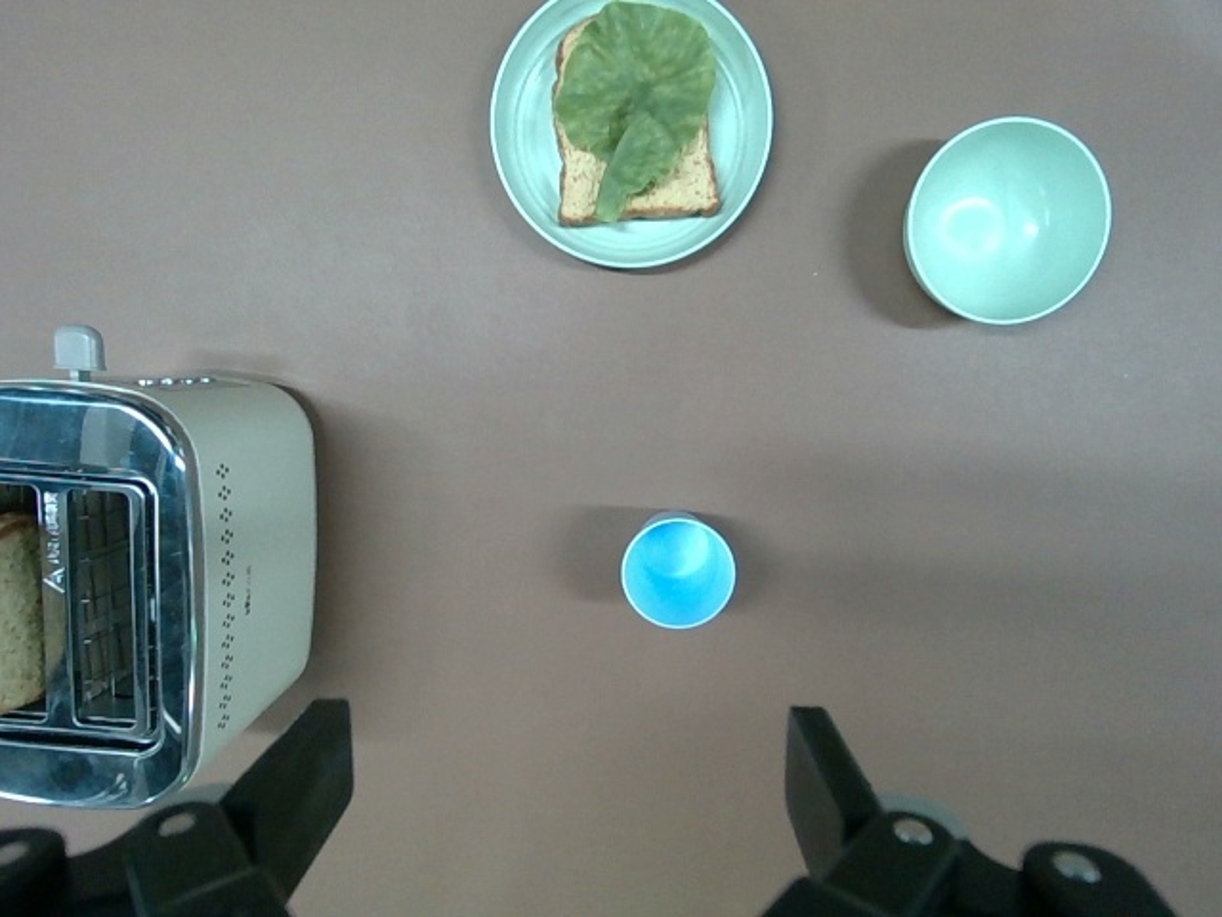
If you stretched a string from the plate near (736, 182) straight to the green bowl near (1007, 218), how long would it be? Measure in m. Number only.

0.199

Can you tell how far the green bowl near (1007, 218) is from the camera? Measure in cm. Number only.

53.4

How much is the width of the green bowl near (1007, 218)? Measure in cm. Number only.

13.3

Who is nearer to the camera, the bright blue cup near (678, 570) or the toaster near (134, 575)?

toaster

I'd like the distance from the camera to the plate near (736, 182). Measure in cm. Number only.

53.7

